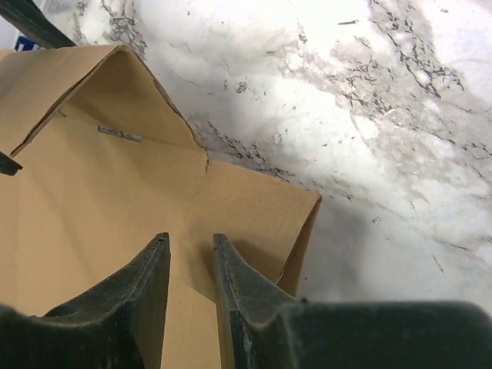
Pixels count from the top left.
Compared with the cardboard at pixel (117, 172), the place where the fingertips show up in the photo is lower.
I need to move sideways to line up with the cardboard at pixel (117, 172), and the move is 5.3 centimeters to the left.
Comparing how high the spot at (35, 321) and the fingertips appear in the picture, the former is lower.
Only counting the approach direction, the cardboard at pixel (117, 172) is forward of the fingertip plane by 8.7 centimeters.
